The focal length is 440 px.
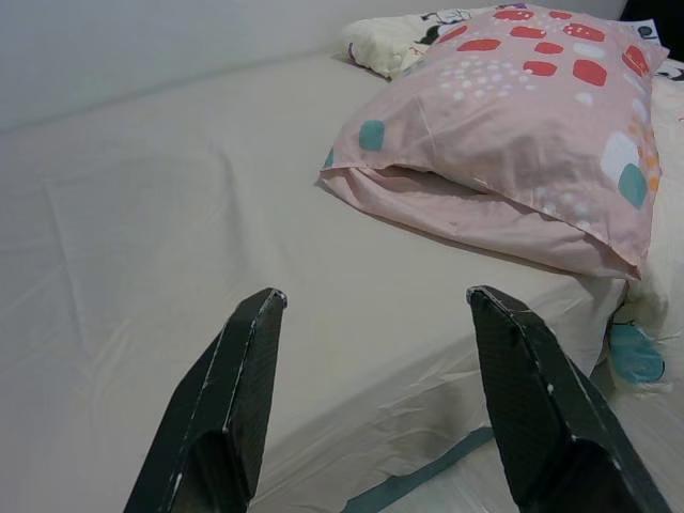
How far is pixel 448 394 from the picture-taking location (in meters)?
0.50

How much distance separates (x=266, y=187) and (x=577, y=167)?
0.43m

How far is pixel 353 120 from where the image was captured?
2.055 ft

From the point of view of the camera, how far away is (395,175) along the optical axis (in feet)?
2.00

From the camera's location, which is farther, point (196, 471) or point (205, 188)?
point (205, 188)

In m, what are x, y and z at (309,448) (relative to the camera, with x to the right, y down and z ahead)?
(-0.038, 0.194, 0.437)

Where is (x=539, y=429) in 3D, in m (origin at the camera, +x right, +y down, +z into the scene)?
(0.033, 0.030, 0.074)

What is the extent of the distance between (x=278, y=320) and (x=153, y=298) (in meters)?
0.50

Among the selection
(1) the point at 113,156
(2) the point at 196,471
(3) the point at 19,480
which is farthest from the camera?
(1) the point at 113,156

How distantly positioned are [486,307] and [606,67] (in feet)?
2.23

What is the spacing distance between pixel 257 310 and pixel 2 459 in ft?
1.74

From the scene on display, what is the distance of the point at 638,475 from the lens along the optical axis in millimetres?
61

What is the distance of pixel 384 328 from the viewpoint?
48.8 centimetres

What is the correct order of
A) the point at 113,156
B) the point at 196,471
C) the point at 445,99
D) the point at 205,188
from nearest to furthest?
the point at 196,471 < the point at 445,99 < the point at 205,188 < the point at 113,156

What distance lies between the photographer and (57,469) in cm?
43.3

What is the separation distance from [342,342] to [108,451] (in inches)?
10.30

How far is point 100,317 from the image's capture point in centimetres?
54.5

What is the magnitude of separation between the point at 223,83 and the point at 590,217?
800mm

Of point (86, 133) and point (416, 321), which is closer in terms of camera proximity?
point (416, 321)

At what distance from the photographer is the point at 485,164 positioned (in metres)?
0.55

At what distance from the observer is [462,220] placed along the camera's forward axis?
562mm

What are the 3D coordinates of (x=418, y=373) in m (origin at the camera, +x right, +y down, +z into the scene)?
(0.077, 0.126, 0.467)
